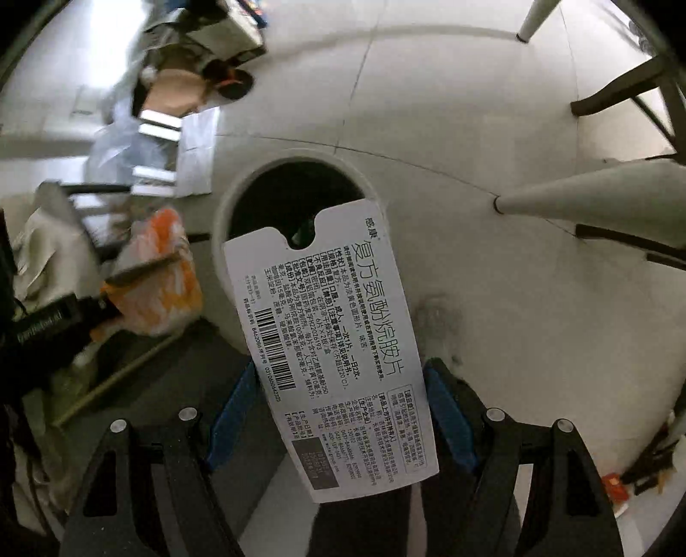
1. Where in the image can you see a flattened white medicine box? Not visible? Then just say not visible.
(330, 343)
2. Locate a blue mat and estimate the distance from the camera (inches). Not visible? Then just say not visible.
not visible
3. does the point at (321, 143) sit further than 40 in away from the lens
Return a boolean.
false
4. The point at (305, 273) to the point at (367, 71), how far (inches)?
22.4 in
